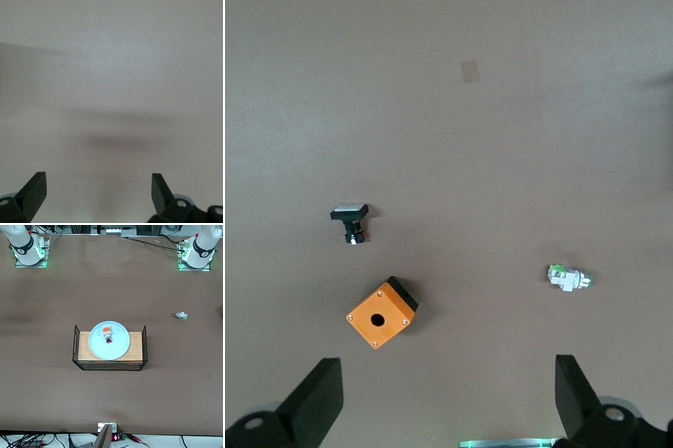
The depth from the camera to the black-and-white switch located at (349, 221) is 57.3 cm.
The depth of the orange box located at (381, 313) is 55.6 cm.
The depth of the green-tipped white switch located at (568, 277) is 53.8 cm.
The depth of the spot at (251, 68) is 56.6 cm.
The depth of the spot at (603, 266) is 56.0 cm.
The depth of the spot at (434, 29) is 51.9 cm.
